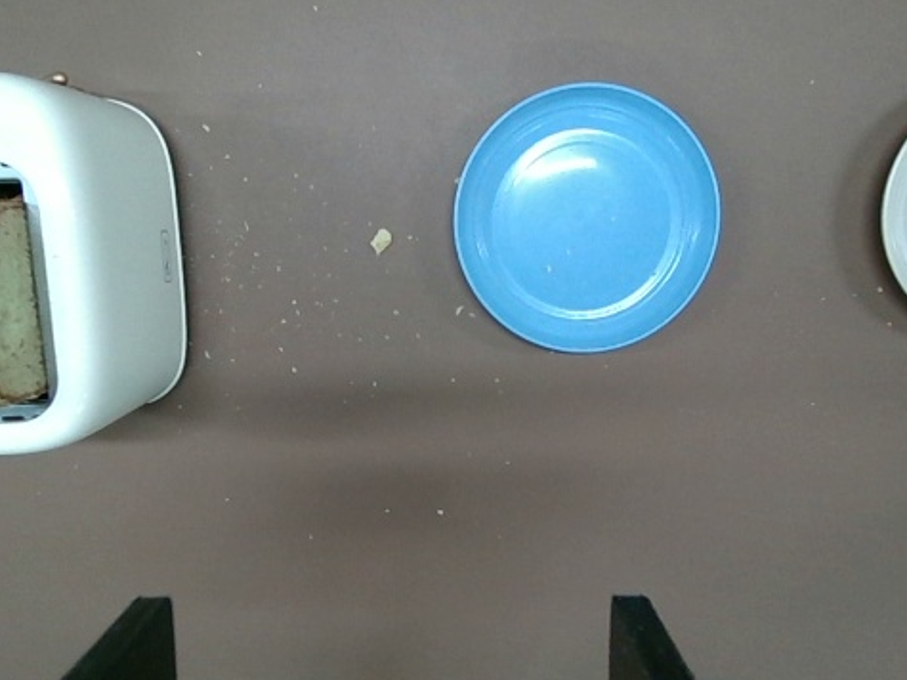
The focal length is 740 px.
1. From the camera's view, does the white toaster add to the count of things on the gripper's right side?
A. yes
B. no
B
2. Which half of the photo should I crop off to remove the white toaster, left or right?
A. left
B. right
A
